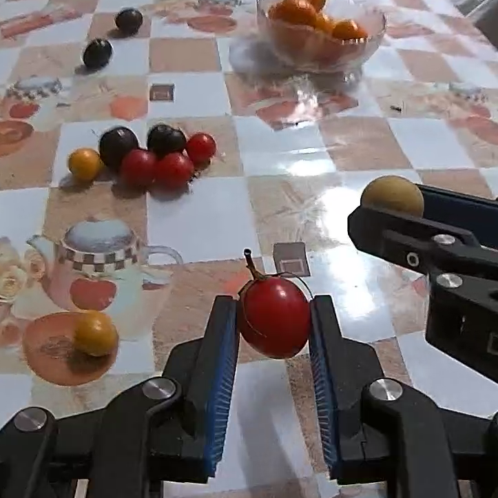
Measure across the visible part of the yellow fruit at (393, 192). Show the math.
True size ≈ 2.5 cm
Endpoints: (365, 187), (423, 199)
Size in the image = √((423 − 365)² + (199 − 187)²) = 59 px
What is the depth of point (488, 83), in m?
0.45
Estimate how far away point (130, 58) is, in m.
0.36
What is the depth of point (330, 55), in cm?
35.3
